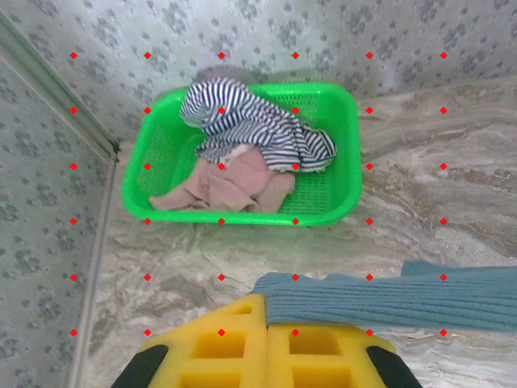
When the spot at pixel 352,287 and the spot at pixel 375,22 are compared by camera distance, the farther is the spot at pixel 375,22.
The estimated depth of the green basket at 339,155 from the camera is 53.5 centimeters.
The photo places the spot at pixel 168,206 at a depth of 54.8 centimeters.
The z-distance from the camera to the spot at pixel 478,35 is 55.6 centimeters.
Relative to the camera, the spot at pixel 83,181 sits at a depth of 63.1 centimeters.
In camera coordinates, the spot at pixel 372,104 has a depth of 63.8 centimeters.
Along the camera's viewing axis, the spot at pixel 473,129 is 57.4 centimeters out.
